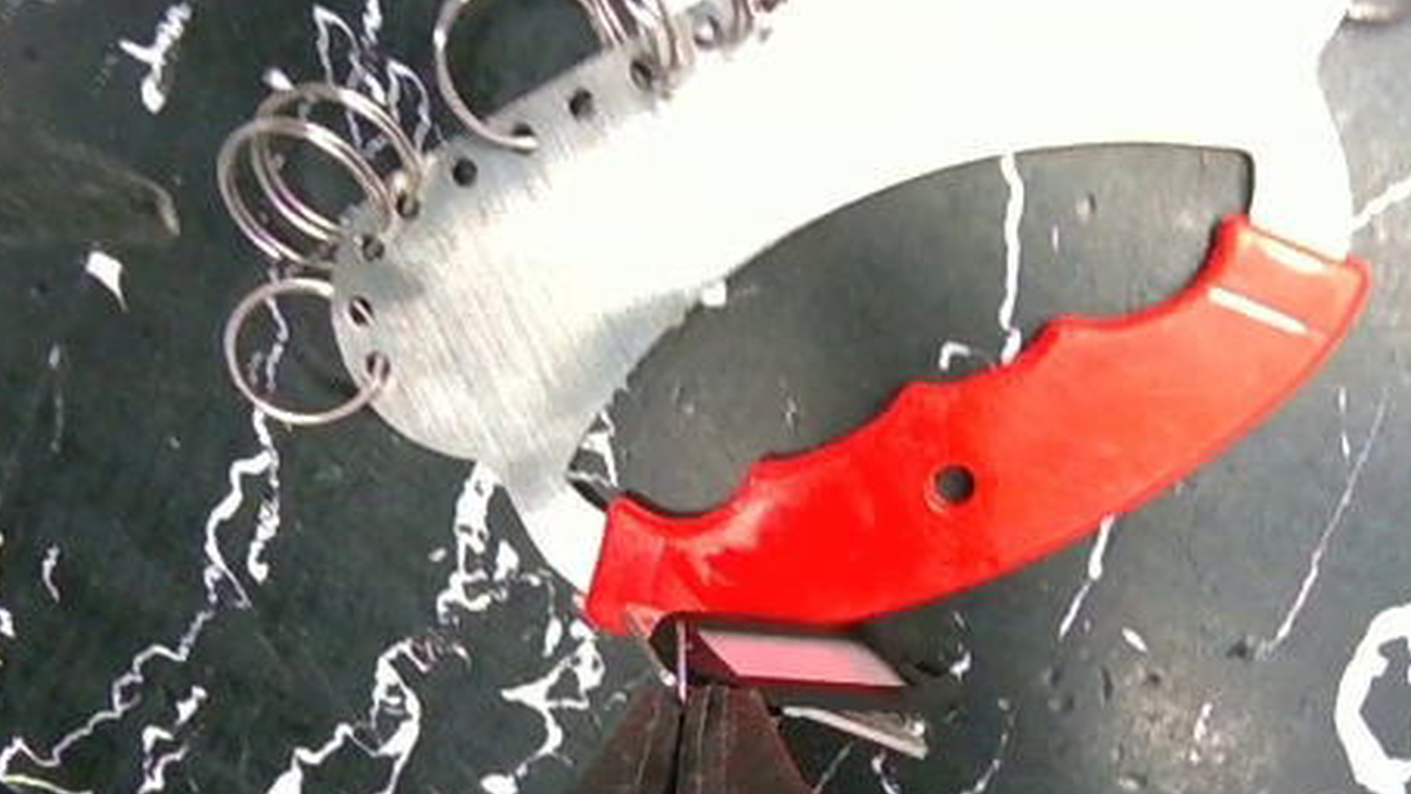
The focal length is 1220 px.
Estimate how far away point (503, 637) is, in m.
0.20
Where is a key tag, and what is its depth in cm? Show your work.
Location: (513, 265)
Opposite edges: (243, 226), (1350, 226)
Size in the image = 1350 - 243 = 1107 px
Actual size ~ 15.6 cm
Distance = focal length * actual size / size in the image = 1220 * 15.6 / 1107 = 17.2 cm
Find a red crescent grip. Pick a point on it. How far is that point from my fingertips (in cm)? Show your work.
Where the fingertips would meet: at (686, 710), depth ~ 14.9 cm
Red crescent grip: at (857, 528), depth ~ 17.6 cm
Forward = object depth - fingertip depth = 17.6 - 14.9 = 2.7 cm
Right of the fingertips ~ 2.3 cm
Down from the fingertips ~ -2.3 cm
Total distance = sqrt(forward**2 + right**2 + down**2) = sqrt(2.7**2 + 2.3**2 + (-2.3)**2) = 4.2 cm
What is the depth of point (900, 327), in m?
0.17
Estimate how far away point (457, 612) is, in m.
0.20
